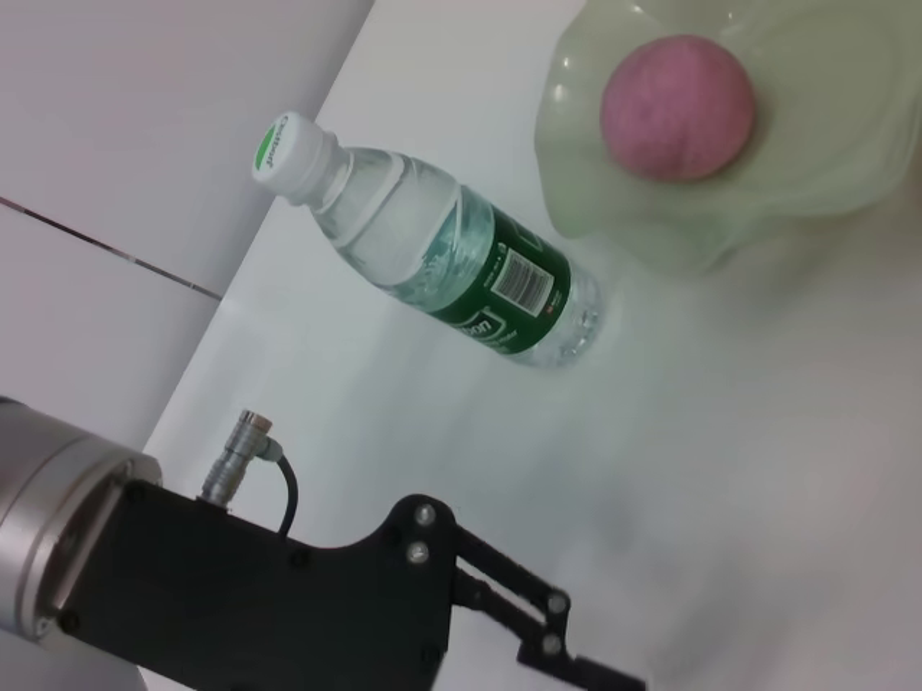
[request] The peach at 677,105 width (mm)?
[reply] Around 67 millimetres across.
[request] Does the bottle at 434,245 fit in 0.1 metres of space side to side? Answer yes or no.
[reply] yes
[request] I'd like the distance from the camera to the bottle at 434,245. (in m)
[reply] I'd say 0.368 metres.
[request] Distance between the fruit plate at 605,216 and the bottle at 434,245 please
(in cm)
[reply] Roughly 8.0 centimetres in a straight line.
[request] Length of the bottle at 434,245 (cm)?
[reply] Somewhere around 18.0 centimetres.
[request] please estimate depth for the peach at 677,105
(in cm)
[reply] Estimated at 37.5 centimetres.
